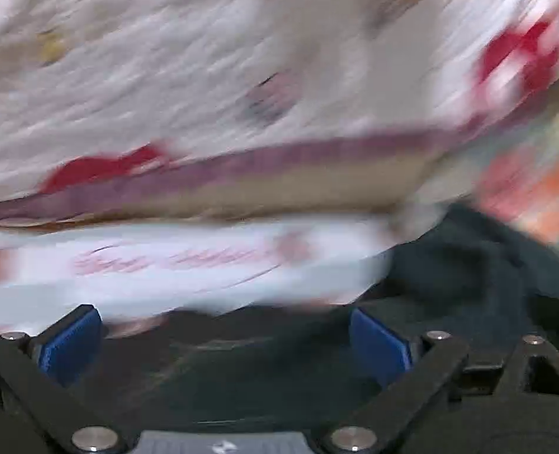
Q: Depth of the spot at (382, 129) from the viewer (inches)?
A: Around 24.7 inches
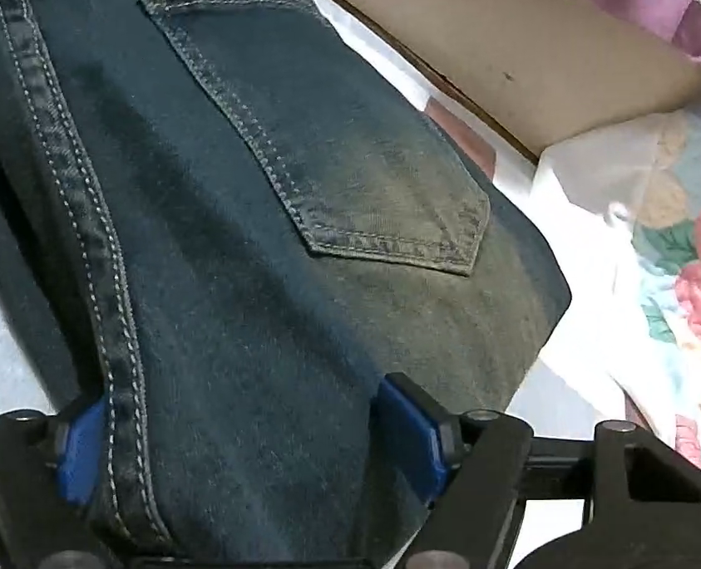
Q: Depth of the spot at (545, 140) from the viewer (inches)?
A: Around 19.7 inches
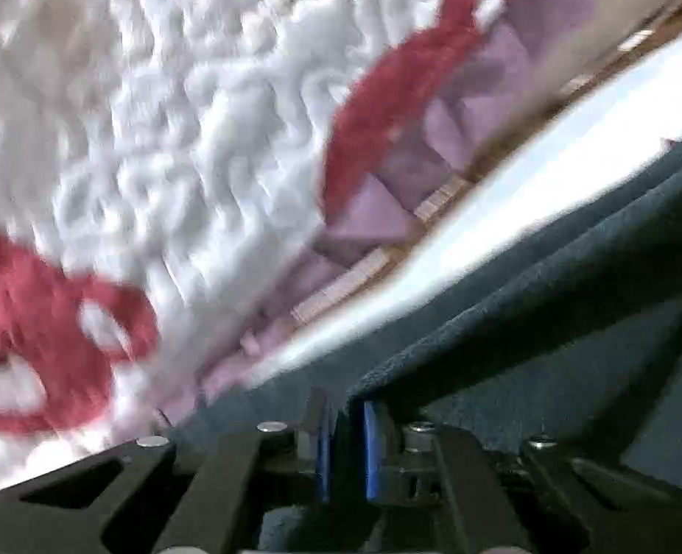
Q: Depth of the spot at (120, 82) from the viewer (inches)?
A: Around 10.0 inches
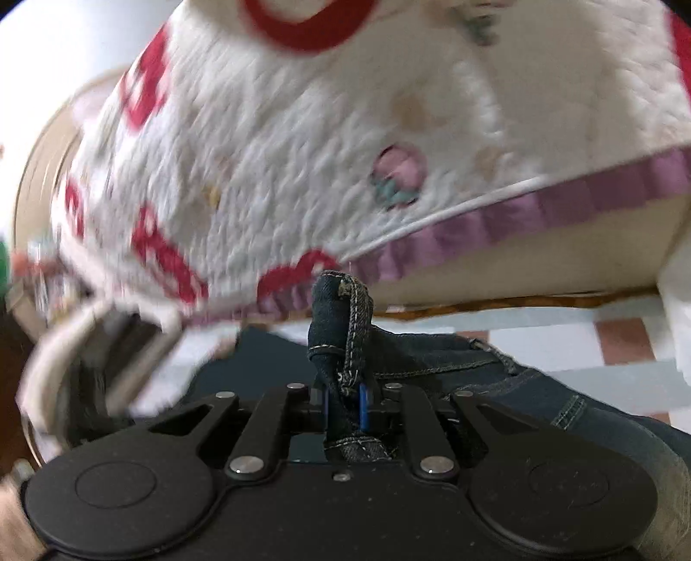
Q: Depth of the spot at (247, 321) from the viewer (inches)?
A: Around 22.3 inches
